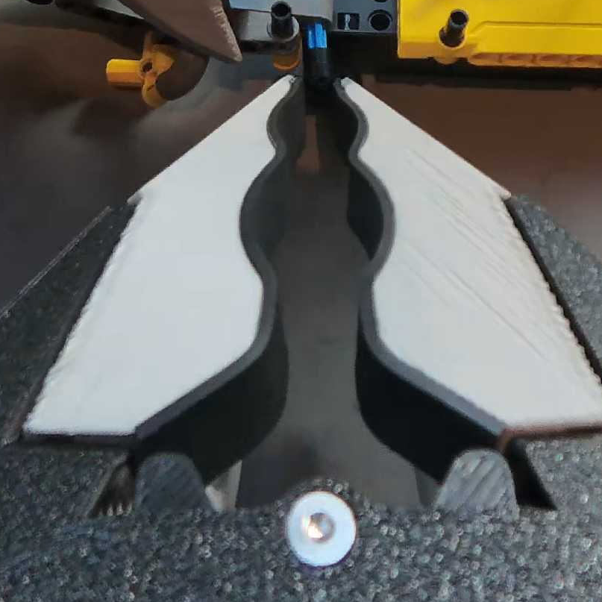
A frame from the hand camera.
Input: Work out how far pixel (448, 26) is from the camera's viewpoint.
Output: Pixel (448, 26) appears at a camera distance of 12.4 centimetres.
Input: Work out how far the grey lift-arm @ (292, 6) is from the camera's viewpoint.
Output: The grey lift-arm @ (292, 6) appears at a camera distance of 13.1 centimetres.
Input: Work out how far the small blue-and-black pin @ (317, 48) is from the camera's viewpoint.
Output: The small blue-and-black pin @ (317, 48) appears at a camera distance of 13.3 centimetres.
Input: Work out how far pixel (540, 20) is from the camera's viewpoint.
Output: Pixel (540, 20) appears at a camera distance of 12.7 centimetres.
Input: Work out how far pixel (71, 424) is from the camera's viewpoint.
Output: Pixel (71, 424) appears at a camera distance of 7.0 centimetres.
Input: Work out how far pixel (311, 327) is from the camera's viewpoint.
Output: Pixel (311, 327) appears at a camera distance of 15.9 centimetres.
